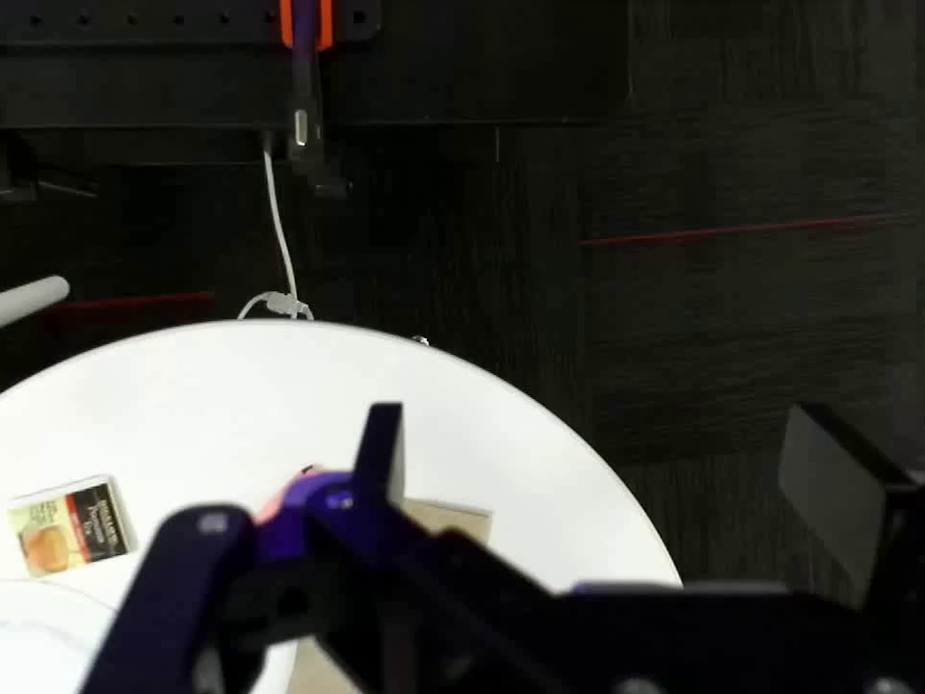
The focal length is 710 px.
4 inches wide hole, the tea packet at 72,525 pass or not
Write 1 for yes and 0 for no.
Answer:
1
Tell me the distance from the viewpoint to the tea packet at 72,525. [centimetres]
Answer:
around 43.6 centimetres
